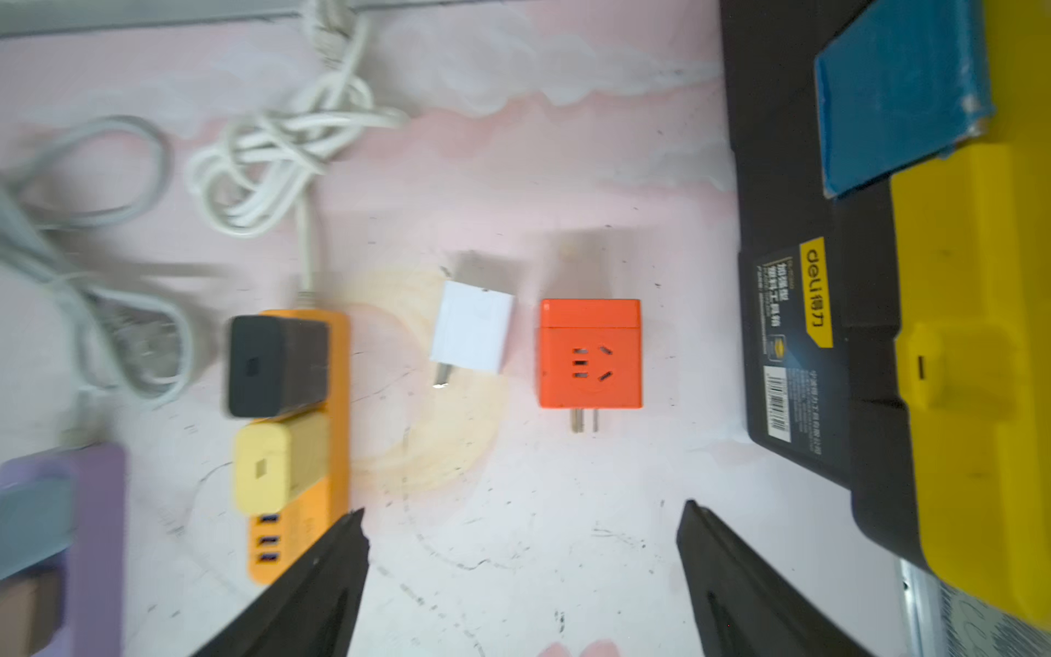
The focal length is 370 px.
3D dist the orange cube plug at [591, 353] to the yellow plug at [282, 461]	17 cm.
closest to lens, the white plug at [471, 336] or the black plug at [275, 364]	The black plug.
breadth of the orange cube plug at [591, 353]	6 cm.
